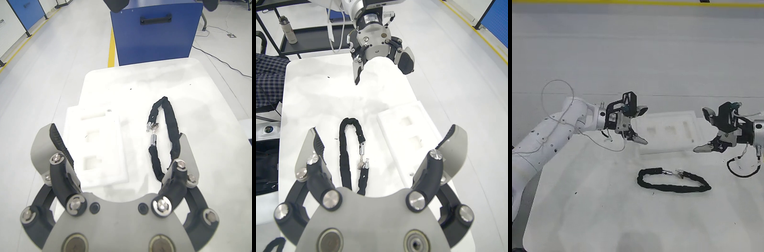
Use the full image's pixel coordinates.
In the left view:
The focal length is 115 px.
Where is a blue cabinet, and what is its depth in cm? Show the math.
Pixel: (155, 31)
Opposite edges: (114, 34), (198, 23)
Size in the image = sqrt((198 - 114)^2 + (34 - 23)^2) = 85 px
Real size ≈ 39.8 cm
Depth = focal length * real size / size in the image = 115 * 39.8 / 85 = 53.8 cm
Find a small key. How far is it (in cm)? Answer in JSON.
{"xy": [154, 126], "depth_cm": 39.5}
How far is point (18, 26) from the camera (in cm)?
267.8
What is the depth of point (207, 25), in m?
1.891
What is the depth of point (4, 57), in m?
2.469
